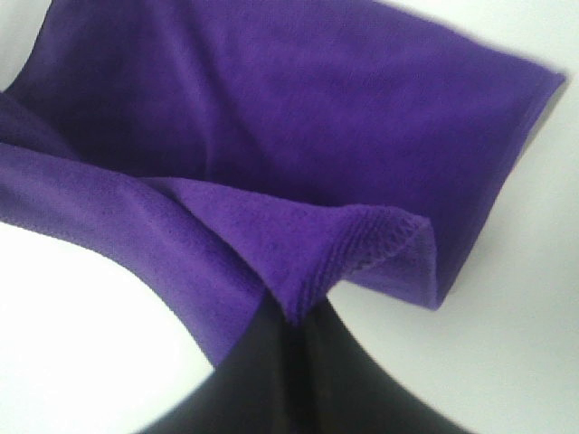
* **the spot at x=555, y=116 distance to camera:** 21.0 centimetres.
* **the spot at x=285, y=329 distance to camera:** 9.4 centimetres.
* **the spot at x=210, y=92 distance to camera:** 25.5 centimetres.
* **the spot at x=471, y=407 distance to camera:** 20.8 centimetres.
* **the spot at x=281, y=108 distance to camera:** 24.7 centimetres.
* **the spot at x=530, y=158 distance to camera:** 21.2 centimetres.
